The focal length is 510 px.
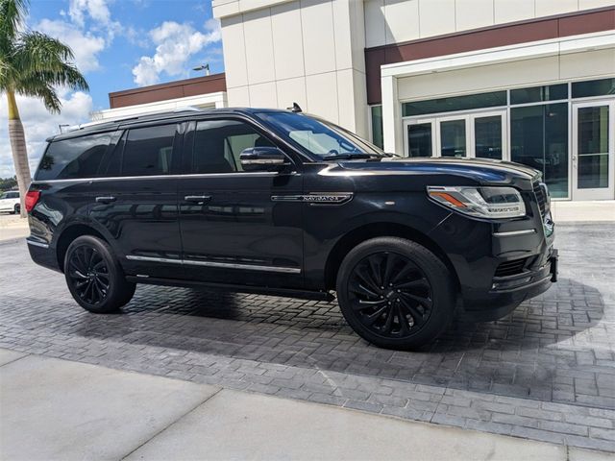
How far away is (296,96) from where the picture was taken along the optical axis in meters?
16.5

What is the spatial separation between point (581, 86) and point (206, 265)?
41.8 feet

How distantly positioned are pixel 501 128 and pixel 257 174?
12.0 m

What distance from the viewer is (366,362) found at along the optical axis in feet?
12.8

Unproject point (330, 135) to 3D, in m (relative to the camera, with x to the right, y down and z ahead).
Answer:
(0.22, -0.91, 4.93)

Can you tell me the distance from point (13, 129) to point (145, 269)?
19.3 metres

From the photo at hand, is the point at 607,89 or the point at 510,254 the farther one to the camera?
the point at 607,89

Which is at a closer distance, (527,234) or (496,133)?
(527,234)

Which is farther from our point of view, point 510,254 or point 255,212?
point 255,212

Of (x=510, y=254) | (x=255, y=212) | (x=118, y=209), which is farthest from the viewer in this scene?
(x=118, y=209)

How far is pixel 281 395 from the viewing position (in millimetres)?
3455

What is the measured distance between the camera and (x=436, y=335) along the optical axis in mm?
3887

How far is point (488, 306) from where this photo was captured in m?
3.71

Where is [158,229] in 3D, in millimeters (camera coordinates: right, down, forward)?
(-1469, -14, 5047)

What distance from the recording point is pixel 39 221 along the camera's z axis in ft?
19.5

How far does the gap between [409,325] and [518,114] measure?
12199 millimetres

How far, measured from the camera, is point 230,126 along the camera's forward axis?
4.73 m

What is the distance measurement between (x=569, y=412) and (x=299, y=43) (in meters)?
14.8

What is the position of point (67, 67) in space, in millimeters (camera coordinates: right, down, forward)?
(-9483, -6443, 20312)

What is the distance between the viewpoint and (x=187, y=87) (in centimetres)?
1953

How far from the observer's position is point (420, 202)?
378cm

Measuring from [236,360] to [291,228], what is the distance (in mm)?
1163

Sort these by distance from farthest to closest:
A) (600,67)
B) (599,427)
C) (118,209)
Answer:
(600,67) > (118,209) > (599,427)
